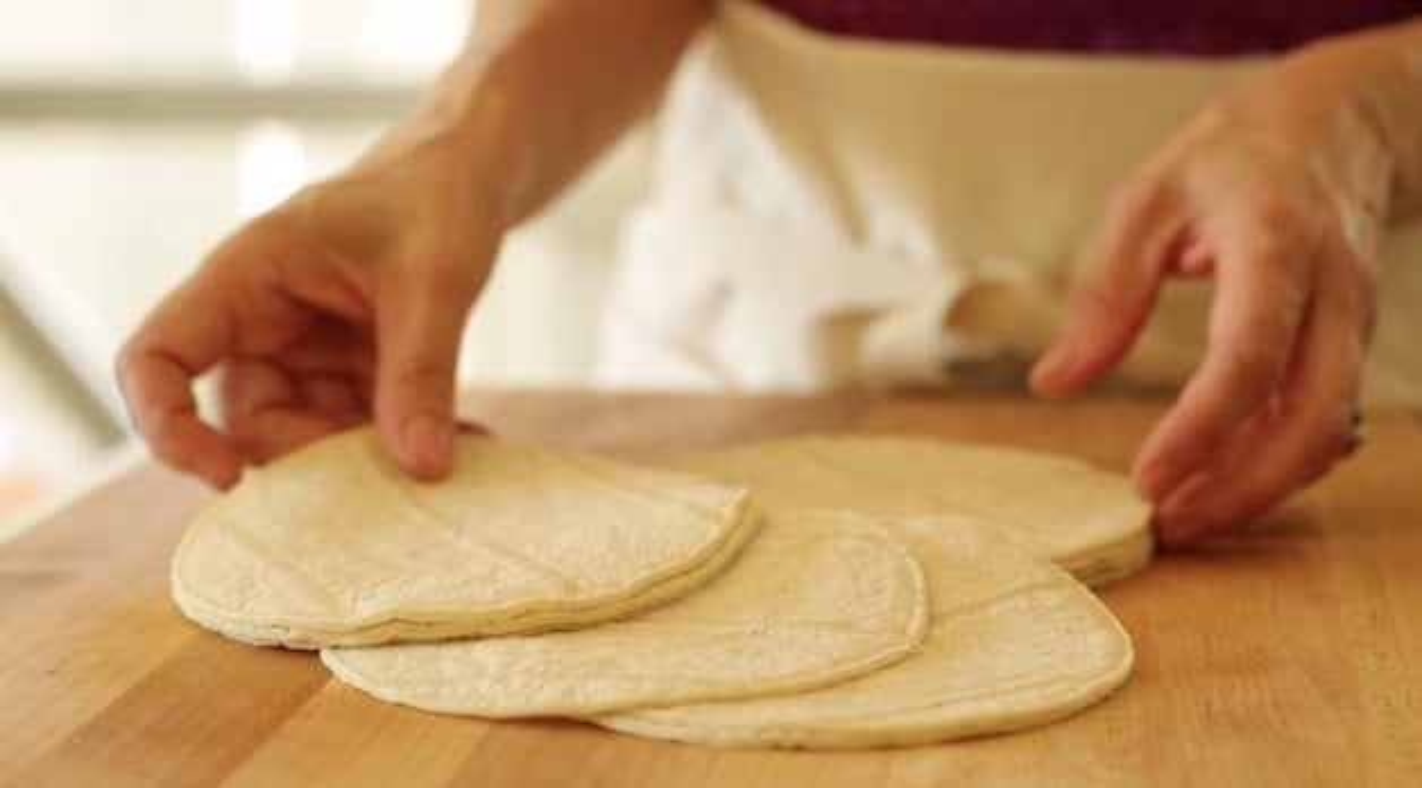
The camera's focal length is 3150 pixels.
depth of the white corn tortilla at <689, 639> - 78 cm
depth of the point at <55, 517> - 93 cm
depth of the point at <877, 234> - 113 cm
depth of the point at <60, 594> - 86 cm
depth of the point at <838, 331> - 111 cm
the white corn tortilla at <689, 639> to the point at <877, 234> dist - 38 cm
